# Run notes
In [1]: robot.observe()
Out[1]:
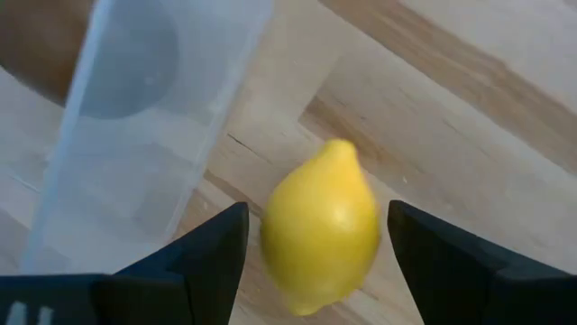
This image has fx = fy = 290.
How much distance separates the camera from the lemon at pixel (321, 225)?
About 3.7 in
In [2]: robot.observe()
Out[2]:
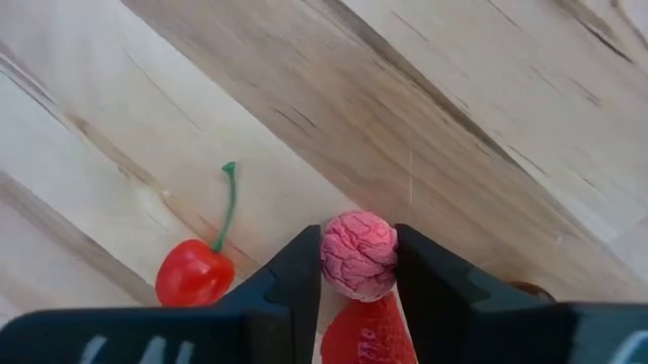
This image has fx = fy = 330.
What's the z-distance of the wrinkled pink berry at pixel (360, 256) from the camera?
About 3.7 in
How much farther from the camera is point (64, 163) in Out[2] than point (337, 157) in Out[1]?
0.8 in
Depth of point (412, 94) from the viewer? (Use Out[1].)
About 4.6 in
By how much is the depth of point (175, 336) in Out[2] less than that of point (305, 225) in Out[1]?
2.4 in
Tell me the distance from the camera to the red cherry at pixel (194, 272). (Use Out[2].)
About 4.2 in
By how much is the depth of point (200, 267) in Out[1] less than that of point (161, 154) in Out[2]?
2.0 in
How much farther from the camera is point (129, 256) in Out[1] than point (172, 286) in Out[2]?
1.8 in
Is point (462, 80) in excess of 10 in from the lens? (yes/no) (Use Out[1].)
No
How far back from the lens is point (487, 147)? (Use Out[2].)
About 3.9 in
